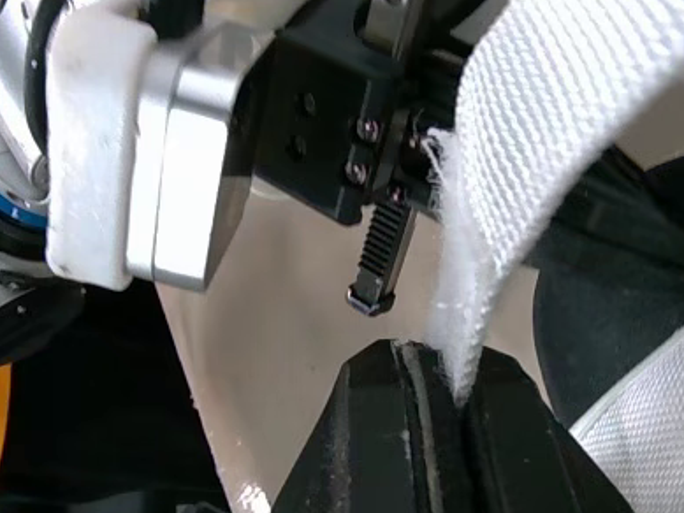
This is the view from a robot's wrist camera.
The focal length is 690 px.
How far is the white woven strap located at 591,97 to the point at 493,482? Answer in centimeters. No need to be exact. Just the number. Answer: 4
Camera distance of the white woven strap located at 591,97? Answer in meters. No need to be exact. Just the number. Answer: 0.07
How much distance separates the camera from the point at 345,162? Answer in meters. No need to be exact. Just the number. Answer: 0.15
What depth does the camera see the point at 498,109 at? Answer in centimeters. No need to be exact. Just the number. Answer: 7
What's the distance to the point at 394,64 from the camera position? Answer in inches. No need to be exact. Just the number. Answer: 6
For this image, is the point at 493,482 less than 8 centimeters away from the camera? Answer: yes
